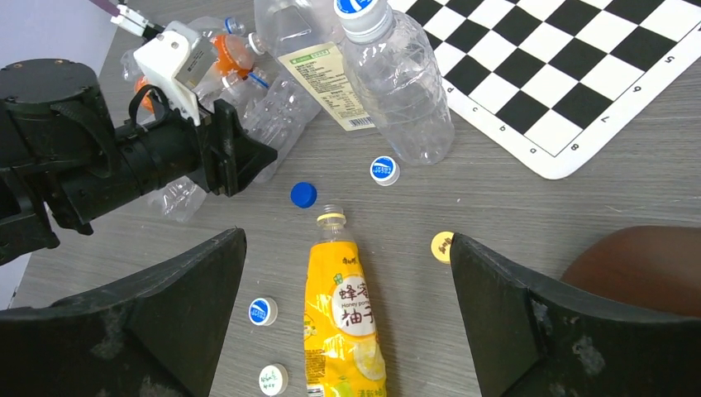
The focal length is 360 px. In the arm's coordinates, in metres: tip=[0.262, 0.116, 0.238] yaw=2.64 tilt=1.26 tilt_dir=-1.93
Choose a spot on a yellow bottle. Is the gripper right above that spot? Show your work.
Yellow bottle: at (344, 360)
Where the gripper would land: (444, 291)
Gap right in the image ≈ -0.079 m
Gap up in the image ≈ -0.059 m
Image right, in the arm's axes = (cos(yaw), sin(yaw)) = (cos(2.64), sin(2.64)) = (-0.877, 0.481)
Image up, in the arm's axes = (-sin(yaw), cos(yaw)) = (-0.481, -0.877)
Move = gap right · image right + gap up · image up = -0.079 · (-0.877, 0.481) + (-0.059) · (-0.481, -0.877) = (0.098, 0.014) m
Goal = tip + move = (0.262, 0.116) + (0.098, 0.014) = (0.360, 0.130) m
Length of the move = √(0.098² + 0.014²) = 0.099 m
Lined up (within 0.02 m)? 0.099 ≥ 0.02, so no
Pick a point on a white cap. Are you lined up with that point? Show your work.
White cap: at (366, 16)
Where the gripper would land: (444, 291)
Gap right in the image ≈ 0.005 m, after correcting for the viewing angle (in raw pixels, the point is left of the landing spot)
Gap up in the image ≈ 0.134 m
Image right, in the arm's axes = (cos(yaw), sin(yaw)) = (cos(2.64), sin(2.64)) = (-0.877, 0.481)
Image up, in the arm's axes = (-sin(yaw), cos(yaw)) = (-0.481, -0.877)
Move = gap right · image right + gap up · image up = 0.005 · (-0.877, 0.481) + 0.134 · (-0.481, -0.877) = (-0.069, -0.115) m
Goal = tip + move = (0.262, 0.116) + (-0.069, -0.115) = (0.193, 0.001) m
Length of the move = √((-0.069)² + (-0.115)²) = 0.134 m
Lined up (within 0.02 m)? 0.134 ≥ 0.02, so no
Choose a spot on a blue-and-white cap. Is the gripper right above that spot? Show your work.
Blue-and-white cap: at (383, 167)
Where the gripper would land: (444, 291)
Gap right in the image ≈ -0.051 m
Gap up in the image ≈ 0.131 m
Image right, in the arm's axes = (cos(yaw), sin(yaw)) = (cos(2.64), sin(2.64)) = (-0.877, 0.481)
Image up, in the arm's axes = (-sin(yaw), cos(yaw)) = (-0.481, -0.877)
Move = gap right · image right + gap up · image up = -0.051 · (-0.877, 0.481) + 0.131 · (-0.481, -0.877) = (-0.018, -0.139) m
Goal = tip + move = (0.262, 0.116) + (-0.018, -0.139) = (0.244, -0.023) m
Length of the move = √((-0.018)² + (-0.139)²) = 0.140 m
Lined up (within 0.02 m)? 0.140 ≥ 0.02, so no
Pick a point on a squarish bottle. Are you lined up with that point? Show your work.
Squarish bottle: at (393, 74)
Where the gripper would land: (444, 291)
Gap right in the image ≈ 0.005 m, after correcting for the viewing angle (in raw pixels, the point is left of the landing spot)
Gap up in the image ≈ 0.130 m
Image right, in the arm's axes = (cos(yaw), sin(yaw)) = (cos(2.64), sin(2.64)) = (-0.877, 0.481)
Image up, in the arm's axes = (-sin(yaw), cos(yaw)) = (-0.481, -0.877)
Move = gap right · image right + gap up · image up = 0.005 · (-0.877, 0.481) + 0.130 · (-0.481, -0.877) = (-0.067, -0.112) m
Goal = tip + move = (0.262, 0.116) + (-0.067, -0.112) = (0.195, 0.004) m
Length of the move = √((-0.067)² + (-0.112)²) = 0.131 m
Lined up (within 0.02 m)? 0.131 ≥ 0.02, so no
